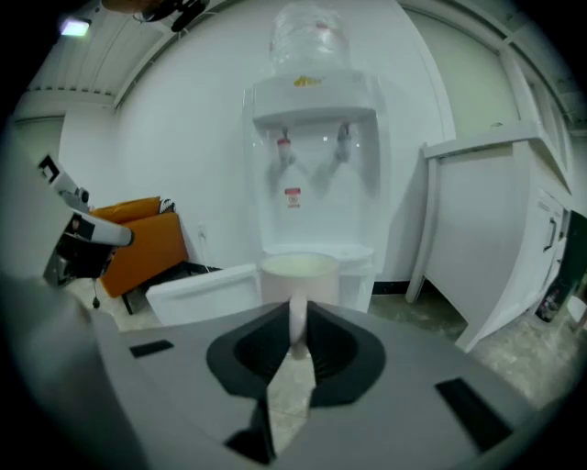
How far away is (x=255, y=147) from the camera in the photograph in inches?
10.19

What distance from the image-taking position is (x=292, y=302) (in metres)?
0.105

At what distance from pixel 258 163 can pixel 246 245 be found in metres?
0.626

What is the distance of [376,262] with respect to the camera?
27.6 cm

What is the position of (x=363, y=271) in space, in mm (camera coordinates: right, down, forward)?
(148, 81, 281)

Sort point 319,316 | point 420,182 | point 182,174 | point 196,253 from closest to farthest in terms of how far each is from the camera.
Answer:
point 319,316 < point 420,182 < point 182,174 < point 196,253

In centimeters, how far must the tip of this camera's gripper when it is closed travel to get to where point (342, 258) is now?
18.2

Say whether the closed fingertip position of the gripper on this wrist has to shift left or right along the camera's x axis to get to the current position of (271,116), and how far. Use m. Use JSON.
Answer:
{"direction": "left", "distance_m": 0.043}

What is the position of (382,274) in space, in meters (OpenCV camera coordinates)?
(0.480, 0.224, 0.679)

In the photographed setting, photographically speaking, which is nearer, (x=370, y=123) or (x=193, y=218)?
(x=370, y=123)

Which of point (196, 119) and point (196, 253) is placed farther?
point (196, 253)

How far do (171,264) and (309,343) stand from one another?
4.138 feet

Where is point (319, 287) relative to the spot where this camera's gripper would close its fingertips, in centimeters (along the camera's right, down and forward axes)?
(2.8, -0.6, 1.0)

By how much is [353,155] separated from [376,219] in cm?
13.9

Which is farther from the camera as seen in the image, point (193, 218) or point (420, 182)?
point (193, 218)

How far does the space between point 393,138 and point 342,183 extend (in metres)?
0.532

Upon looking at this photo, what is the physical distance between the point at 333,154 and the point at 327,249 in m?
0.200

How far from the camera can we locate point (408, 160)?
49.6 cm

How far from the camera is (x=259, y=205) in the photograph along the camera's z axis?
11.56 inches

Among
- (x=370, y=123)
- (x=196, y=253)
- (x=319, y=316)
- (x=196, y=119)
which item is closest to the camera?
(x=319, y=316)

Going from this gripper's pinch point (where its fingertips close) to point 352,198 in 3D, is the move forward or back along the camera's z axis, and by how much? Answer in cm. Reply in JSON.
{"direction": "forward", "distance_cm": 16.8}

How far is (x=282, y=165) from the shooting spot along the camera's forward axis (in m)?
0.282

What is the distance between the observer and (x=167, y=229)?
32.50 inches

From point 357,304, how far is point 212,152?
3.377 feet

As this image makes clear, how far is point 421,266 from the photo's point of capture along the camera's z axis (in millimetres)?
562

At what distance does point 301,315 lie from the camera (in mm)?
99

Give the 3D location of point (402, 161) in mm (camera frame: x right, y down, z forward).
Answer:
(491, -339, 506)
